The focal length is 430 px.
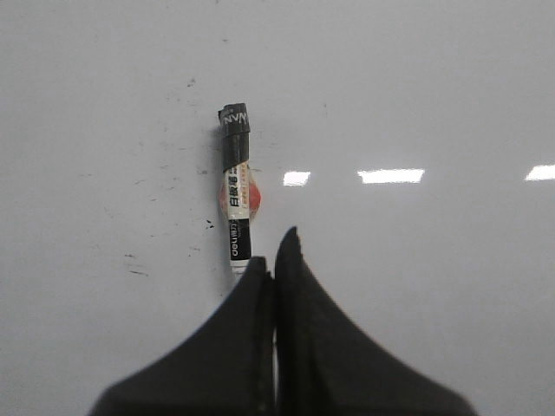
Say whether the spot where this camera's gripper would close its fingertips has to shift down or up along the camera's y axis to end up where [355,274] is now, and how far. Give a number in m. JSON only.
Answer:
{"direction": "down", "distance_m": 0.029}

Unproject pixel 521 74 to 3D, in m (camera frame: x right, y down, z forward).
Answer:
(0.188, -0.089, 0.333)

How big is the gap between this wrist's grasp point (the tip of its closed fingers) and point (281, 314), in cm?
2.3

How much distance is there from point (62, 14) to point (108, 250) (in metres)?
0.18

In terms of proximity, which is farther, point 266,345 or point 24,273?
point 24,273

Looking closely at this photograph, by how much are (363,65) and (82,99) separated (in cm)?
21.2

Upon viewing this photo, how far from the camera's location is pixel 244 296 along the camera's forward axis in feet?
0.28

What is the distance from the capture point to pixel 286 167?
32.2 centimetres

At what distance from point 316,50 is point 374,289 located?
0.18 m

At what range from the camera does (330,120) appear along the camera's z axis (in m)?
0.33

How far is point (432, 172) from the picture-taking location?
0.33 m

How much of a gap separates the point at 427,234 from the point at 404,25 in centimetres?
16.1

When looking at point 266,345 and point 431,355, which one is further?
point 431,355

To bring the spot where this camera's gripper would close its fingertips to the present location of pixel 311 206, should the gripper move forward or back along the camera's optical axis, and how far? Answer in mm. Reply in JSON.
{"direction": "forward", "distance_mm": 204}

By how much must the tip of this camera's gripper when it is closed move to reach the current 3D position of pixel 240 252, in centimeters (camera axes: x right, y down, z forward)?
(-2.5, 0.9, 17.3)

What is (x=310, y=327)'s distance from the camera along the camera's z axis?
0.249 feet

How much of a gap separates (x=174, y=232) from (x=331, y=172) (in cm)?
12.5

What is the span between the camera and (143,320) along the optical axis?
30.8 centimetres

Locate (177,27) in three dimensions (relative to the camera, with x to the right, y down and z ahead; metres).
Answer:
(-0.076, -0.123, 0.323)

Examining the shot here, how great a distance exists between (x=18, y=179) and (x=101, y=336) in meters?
0.13

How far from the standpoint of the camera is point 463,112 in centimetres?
33.0

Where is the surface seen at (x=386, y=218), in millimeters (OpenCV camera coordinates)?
(81, 21, 321)

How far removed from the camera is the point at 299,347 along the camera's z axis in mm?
69

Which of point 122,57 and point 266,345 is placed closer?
point 266,345

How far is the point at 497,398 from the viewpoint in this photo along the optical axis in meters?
0.32
